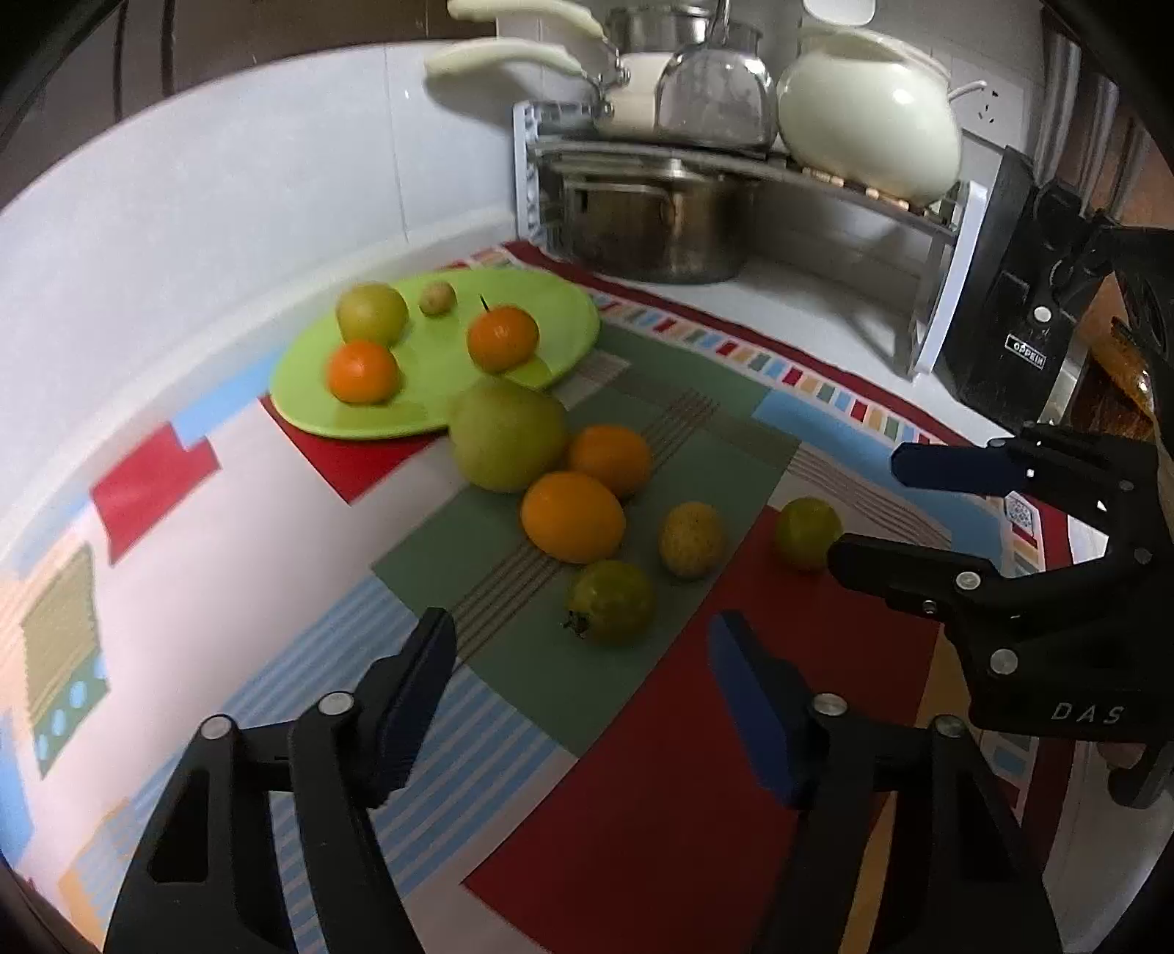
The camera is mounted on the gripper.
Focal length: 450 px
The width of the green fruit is one inch.
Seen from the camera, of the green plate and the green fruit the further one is the green plate.
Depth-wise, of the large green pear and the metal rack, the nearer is the large green pear.
